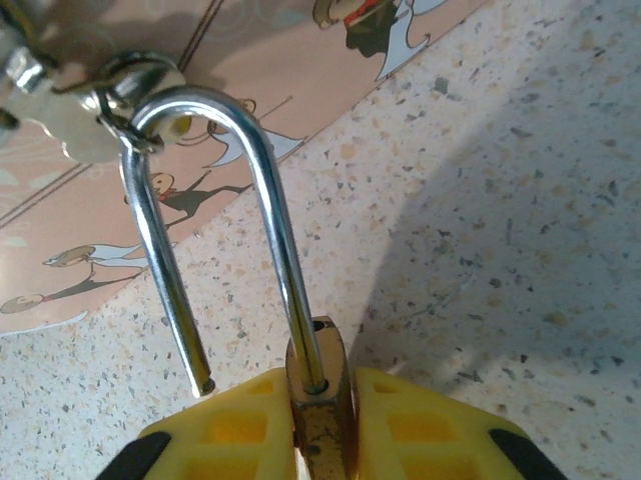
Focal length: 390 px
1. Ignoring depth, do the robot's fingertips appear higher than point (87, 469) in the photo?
yes
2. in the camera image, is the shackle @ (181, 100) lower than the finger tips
no
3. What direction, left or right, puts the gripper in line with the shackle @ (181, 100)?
left
